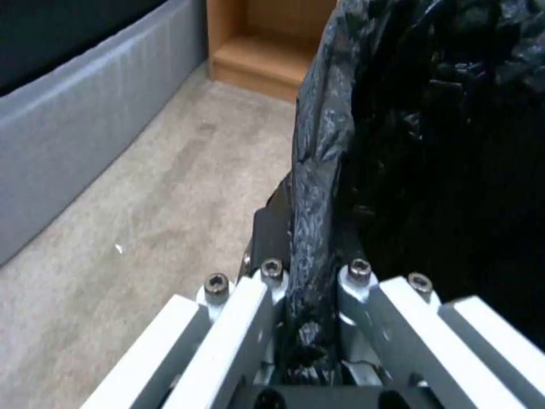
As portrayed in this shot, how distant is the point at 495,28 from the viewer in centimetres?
14.5

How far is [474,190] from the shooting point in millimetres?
178

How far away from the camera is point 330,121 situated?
11.1 centimetres

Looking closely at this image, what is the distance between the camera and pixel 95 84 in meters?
0.58

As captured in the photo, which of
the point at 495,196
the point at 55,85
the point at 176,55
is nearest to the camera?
the point at 495,196

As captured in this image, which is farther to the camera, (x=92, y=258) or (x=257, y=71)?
(x=257, y=71)

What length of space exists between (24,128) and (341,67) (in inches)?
22.60

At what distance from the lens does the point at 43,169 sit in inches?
20.02

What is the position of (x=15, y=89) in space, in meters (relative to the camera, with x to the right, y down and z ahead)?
(-0.441, -0.145, 0.469)

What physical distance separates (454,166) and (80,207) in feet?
2.15

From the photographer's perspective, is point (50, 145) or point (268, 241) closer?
point (268, 241)

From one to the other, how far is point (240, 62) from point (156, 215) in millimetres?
508

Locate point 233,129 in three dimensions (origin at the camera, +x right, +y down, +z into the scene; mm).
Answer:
(-112, -158, 803)

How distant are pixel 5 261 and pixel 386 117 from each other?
0.63 metres

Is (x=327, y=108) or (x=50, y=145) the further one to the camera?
(x=50, y=145)

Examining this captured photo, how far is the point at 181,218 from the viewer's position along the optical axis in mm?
592

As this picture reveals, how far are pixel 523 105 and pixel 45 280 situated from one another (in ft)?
2.10

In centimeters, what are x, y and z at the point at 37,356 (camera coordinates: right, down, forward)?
(-35.0, 17.2, 40.6)

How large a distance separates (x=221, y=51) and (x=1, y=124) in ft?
2.10

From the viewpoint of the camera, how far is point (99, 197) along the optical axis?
59.8 centimetres

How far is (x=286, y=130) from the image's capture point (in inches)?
32.47

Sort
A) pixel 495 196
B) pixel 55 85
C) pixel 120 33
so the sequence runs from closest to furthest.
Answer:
pixel 495 196 → pixel 55 85 → pixel 120 33

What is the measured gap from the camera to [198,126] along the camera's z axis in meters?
0.80
